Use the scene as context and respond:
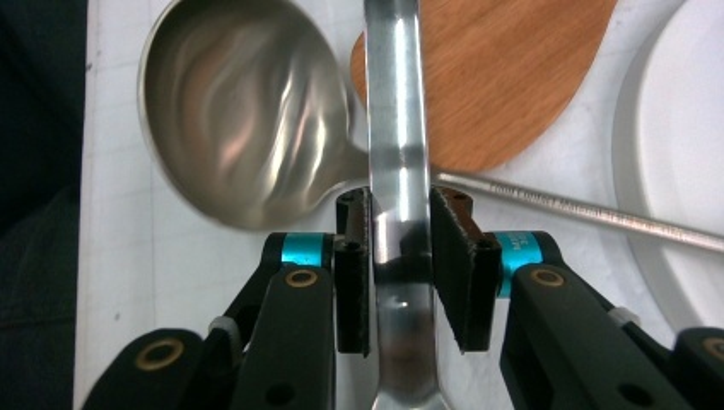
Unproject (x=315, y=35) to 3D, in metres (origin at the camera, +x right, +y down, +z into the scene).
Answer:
(-0.015, -0.055, 0.121)

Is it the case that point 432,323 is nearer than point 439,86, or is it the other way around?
point 432,323

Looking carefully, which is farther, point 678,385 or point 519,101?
point 519,101

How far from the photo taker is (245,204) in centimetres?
11.8

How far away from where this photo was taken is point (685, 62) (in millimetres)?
130

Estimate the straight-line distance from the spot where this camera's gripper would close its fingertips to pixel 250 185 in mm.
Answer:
47

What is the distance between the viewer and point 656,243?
0.115m

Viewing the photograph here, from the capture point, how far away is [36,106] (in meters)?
0.243

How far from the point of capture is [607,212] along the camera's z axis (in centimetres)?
11.7

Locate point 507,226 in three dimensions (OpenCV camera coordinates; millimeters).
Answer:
(50, 8, 127)

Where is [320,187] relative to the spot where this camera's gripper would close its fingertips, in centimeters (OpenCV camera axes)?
(-2.3, -1.2, 1.6)

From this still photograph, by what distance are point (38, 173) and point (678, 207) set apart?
330 mm

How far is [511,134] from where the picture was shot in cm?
12.9

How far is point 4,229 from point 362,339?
261mm

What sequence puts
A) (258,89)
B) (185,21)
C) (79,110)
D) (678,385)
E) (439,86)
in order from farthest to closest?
(79,110) > (439,86) > (258,89) > (185,21) > (678,385)

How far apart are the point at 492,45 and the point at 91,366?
0.180 m

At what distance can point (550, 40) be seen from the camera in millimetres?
141

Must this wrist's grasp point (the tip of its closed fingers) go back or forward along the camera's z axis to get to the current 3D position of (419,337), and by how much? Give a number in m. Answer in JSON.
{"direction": "back", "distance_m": 0.021}

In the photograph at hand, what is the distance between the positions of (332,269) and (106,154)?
118 mm

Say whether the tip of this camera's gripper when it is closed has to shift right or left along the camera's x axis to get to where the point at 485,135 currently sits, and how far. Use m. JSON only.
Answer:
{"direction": "right", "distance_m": 0.034}

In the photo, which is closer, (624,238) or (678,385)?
(678,385)

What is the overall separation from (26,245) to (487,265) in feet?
0.840

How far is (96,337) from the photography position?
0.402 feet

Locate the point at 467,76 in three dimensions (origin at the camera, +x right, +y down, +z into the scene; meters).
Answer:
(0.039, -0.047, 0.137)

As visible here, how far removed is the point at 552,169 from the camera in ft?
0.434

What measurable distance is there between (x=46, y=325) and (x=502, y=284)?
0.716ft

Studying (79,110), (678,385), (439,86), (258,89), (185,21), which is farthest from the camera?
(79,110)
